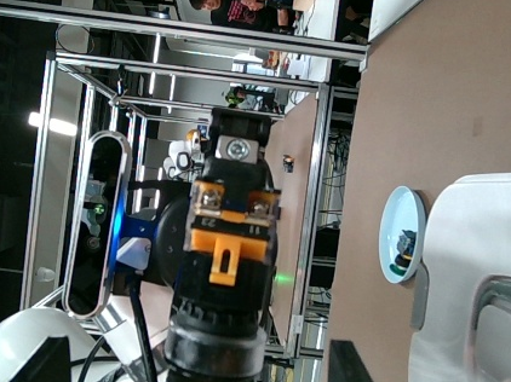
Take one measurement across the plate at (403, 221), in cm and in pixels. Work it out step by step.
True size ≈ 18.1 cm
Edges: (402, 186), (402, 281)
Size in pixels = 281 - 186 = 95 px
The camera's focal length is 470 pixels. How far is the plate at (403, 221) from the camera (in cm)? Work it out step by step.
Depth = focal length · true size / size in pixels = 470 · 18.1 / 95 = 89.5 cm
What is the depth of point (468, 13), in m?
0.761
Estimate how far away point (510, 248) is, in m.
0.321
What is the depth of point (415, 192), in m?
0.872
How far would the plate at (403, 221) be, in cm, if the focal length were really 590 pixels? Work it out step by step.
Depth = focal length · true size / size in pixels = 590 · 18.1 / 95 = 112.4 cm
